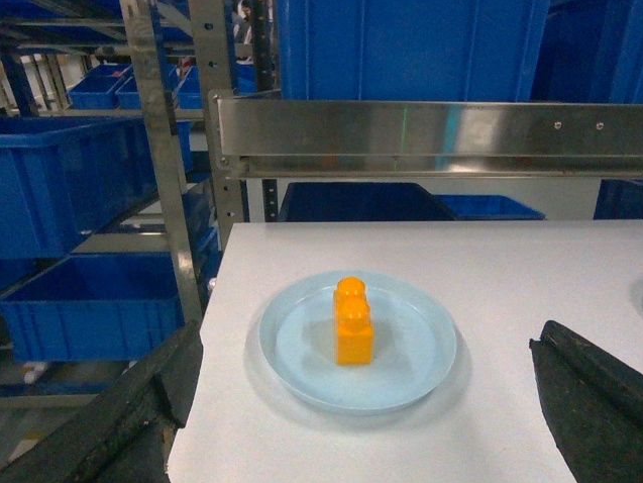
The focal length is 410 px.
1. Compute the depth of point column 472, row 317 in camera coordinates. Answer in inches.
16.5 inches
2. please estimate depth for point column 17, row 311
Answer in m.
0.948 meters
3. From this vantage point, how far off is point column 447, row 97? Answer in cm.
51.7 centimeters
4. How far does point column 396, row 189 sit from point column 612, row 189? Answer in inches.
23.6 inches
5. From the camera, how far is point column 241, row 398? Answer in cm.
32.9 centimeters
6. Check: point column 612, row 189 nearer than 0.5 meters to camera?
no
